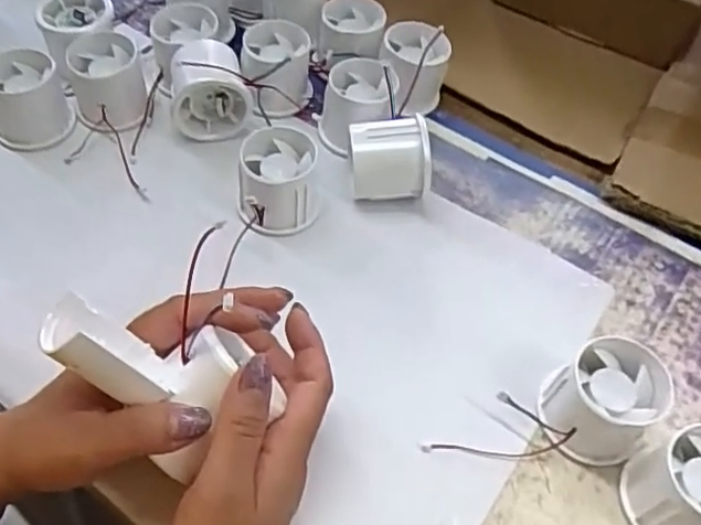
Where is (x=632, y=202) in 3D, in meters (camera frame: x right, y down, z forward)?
(0.197, -0.042, 0.491)

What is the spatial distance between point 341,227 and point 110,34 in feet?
0.732

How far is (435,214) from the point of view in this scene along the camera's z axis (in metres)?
0.479

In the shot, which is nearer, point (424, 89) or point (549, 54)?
point (424, 89)

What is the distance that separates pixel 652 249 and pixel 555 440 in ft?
0.571

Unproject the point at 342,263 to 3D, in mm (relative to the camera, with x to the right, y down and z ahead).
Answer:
(-5, 0, 458)

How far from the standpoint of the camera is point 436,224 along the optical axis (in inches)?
18.75

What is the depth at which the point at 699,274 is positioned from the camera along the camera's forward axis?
471 mm

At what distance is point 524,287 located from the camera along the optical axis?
17.44 inches

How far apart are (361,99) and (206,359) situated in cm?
25.1

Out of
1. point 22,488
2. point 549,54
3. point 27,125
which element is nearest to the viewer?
point 22,488

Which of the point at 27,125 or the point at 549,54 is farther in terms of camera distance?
the point at 549,54

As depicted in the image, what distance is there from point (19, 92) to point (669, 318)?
46.2cm

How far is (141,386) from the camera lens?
287mm

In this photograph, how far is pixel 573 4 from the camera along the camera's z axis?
69.1 centimetres

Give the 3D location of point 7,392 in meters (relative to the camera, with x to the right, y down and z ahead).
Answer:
(-0.193, 0.073, 0.374)

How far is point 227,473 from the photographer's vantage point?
282mm

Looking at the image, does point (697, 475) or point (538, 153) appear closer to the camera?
point (697, 475)

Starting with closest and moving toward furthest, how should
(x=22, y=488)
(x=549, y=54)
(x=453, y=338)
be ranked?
1. (x=22, y=488)
2. (x=453, y=338)
3. (x=549, y=54)

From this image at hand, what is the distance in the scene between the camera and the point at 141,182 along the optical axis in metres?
0.475

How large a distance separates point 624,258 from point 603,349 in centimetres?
11.8

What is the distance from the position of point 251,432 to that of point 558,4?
58.5cm

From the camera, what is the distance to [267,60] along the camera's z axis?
491 millimetres
